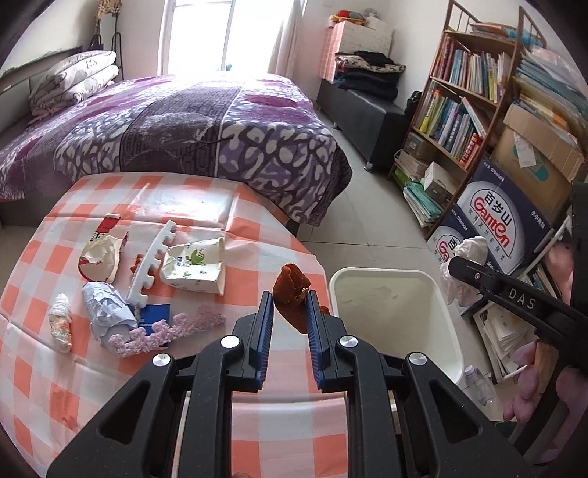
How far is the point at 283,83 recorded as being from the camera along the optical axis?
39.94 inches

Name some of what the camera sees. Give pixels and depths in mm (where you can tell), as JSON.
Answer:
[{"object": "small tissue roll", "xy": [61, 324]}, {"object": "flattened paper cup", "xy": [195, 265], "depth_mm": 268}, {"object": "torn red-and-white wrapper", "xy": [99, 254], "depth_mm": 226}, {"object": "white toothed foam strip", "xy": [153, 268], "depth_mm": 254}, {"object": "brown crumpled scrap", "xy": [292, 285], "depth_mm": 118}, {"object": "bin", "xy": [390, 274], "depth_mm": 360}]

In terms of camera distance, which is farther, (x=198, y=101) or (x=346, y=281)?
(x=198, y=101)

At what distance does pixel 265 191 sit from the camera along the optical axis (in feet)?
1.692

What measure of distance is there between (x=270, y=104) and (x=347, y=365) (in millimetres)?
729

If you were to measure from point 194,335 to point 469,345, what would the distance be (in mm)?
848

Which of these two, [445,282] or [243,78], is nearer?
[445,282]

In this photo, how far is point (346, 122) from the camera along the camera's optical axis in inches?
55.53

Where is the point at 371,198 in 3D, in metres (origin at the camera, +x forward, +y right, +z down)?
(1.021, 0.392, -0.216)

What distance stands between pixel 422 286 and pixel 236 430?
1.267 feet

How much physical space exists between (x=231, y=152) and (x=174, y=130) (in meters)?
0.152

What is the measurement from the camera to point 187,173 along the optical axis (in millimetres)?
469

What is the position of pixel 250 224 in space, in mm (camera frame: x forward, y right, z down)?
(381, -66, -32)

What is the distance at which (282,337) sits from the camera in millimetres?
255

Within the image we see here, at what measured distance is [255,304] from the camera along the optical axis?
27.9 centimetres

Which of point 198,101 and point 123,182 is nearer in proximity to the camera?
point 123,182

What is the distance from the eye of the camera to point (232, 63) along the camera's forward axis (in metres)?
1.804

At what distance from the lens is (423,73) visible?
1012mm
